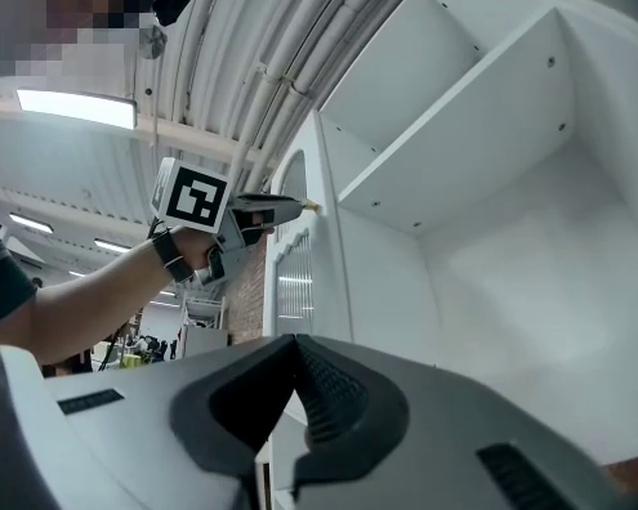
Input: What distance is the point at (151, 336) from the camera at, in millimeters?
Output: Close to 3932 mm.
Input: Tell me the distance between the point at (251, 102) and the point at (124, 305). (in millimeters)
Output: They're about 1549 mm apart.
Input: As seen in the photo, which lies farther from the camera: the point at (195, 171) or the point at (471, 242)?
Output: The point at (471, 242) is further.
Input: What's the camera's distance to the point at (124, 305), in millimeters?
Output: That's 174 mm.
